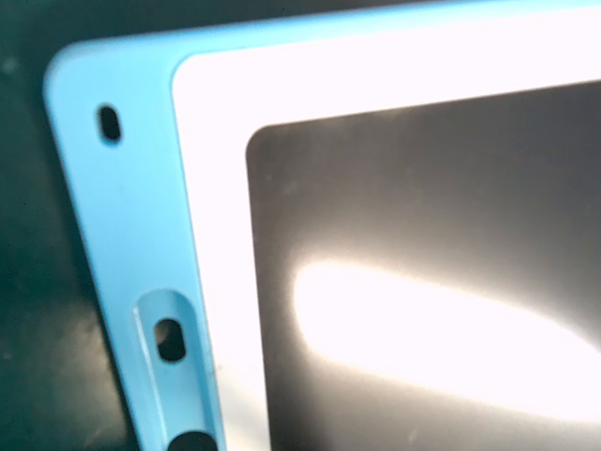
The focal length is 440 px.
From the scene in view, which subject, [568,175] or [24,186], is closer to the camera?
[24,186]

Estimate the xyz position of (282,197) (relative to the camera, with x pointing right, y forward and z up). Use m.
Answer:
(-0.003, 0.070, 0.004)

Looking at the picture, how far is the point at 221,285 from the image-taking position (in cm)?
7.2

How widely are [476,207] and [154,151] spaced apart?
0.179 ft

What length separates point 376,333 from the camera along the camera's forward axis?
0.272 ft

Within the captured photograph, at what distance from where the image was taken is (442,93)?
7.2cm

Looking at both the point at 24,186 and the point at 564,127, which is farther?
the point at 564,127

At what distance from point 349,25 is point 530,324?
64 millimetres

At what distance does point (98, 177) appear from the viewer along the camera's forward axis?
0.197 ft

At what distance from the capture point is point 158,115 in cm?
6.0

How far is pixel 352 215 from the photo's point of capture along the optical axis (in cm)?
7.4

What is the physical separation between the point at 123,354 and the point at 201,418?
2.2 centimetres

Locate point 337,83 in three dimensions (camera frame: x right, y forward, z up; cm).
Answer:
(0.5, 6.7, 1.9)

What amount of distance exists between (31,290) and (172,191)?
1.02 inches

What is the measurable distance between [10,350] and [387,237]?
6.4 centimetres

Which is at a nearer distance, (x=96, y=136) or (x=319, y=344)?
(x=96, y=136)

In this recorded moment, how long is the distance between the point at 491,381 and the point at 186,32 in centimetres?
8.4

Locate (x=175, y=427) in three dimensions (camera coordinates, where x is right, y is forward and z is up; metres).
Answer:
(-0.024, 0.079, -0.036)

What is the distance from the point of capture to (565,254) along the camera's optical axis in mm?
88

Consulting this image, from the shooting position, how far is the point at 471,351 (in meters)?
0.090

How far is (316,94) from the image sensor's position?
0.066 meters
